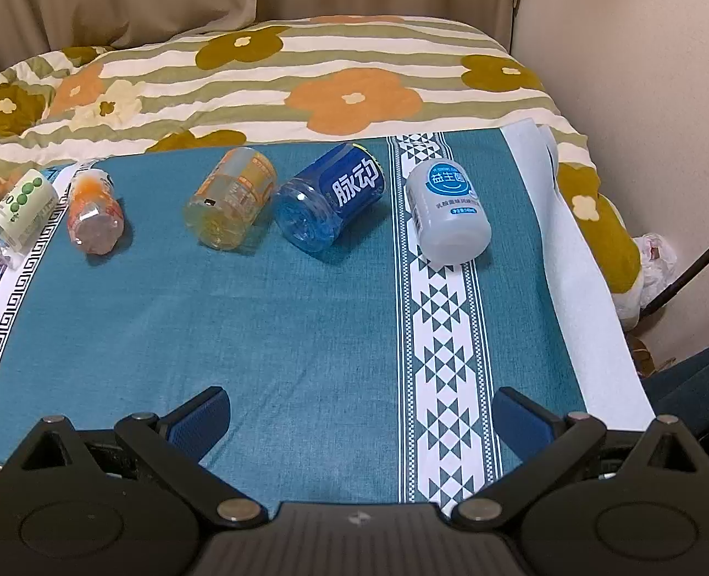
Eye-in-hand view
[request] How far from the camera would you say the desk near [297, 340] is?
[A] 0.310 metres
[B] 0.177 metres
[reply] [A] 0.310 metres
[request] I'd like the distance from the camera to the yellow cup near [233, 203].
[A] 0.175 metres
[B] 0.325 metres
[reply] [B] 0.325 metres
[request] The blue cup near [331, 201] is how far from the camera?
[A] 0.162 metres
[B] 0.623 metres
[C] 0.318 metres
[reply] [C] 0.318 metres
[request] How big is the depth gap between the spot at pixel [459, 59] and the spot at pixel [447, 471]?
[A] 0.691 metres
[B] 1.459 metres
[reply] [A] 0.691 metres
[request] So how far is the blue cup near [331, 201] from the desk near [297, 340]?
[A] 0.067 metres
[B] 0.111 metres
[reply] [B] 0.111 metres
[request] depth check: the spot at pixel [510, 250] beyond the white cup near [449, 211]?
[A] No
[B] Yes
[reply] [B] Yes
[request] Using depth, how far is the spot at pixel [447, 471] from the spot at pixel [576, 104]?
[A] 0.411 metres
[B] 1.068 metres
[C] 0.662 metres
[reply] [B] 1.068 metres
